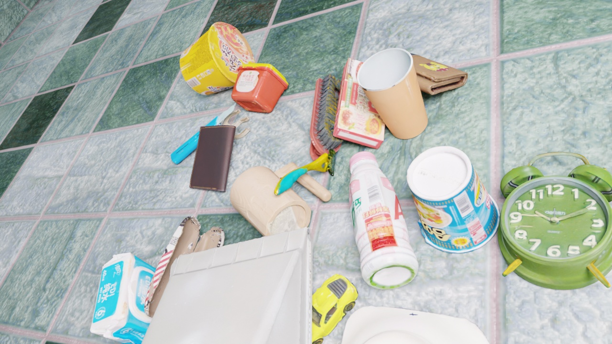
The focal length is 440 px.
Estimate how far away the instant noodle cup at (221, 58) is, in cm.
94.0
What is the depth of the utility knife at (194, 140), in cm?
86.8
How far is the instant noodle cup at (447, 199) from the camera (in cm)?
51.4
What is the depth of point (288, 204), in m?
0.623
